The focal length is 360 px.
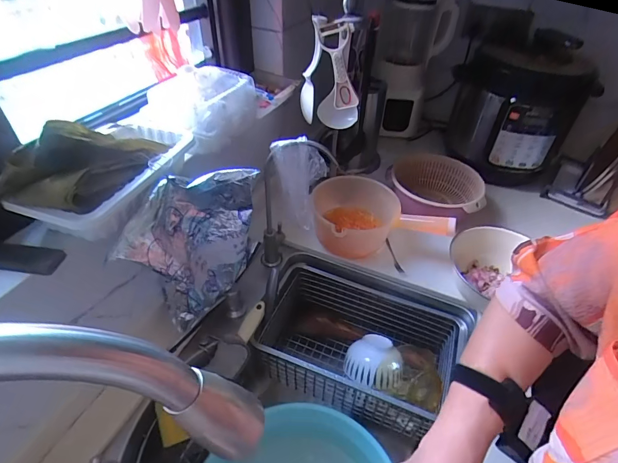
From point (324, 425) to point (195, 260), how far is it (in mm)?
362

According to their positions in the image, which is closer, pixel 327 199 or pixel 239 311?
pixel 239 311

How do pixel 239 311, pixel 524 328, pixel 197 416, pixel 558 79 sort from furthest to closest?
pixel 558 79
pixel 239 311
pixel 524 328
pixel 197 416

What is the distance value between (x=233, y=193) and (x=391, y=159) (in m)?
0.690

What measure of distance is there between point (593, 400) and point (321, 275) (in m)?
0.565

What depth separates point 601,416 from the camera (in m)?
0.238

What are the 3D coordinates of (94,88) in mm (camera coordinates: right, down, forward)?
(-440, -293, 742)

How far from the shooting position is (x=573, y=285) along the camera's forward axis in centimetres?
33.2

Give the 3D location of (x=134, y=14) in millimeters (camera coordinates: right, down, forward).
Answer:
(-259, -323, 536)

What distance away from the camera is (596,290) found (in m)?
0.316

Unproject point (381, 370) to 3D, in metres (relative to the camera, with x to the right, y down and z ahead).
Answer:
(0.133, 0.254, 0.652)

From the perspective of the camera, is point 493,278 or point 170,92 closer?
point 170,92

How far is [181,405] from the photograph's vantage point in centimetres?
23.8

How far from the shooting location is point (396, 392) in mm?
643

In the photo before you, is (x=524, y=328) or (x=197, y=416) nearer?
(x=197, y=416)

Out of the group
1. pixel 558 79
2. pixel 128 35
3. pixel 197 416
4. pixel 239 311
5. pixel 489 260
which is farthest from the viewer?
pixel 558 79

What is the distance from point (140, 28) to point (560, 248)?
634 millimetres

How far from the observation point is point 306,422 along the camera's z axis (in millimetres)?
628

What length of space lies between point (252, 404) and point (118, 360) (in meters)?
0.143

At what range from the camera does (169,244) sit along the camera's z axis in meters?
0.477

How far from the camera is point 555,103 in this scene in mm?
815

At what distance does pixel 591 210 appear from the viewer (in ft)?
2.980

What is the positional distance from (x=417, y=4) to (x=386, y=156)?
39.9cm
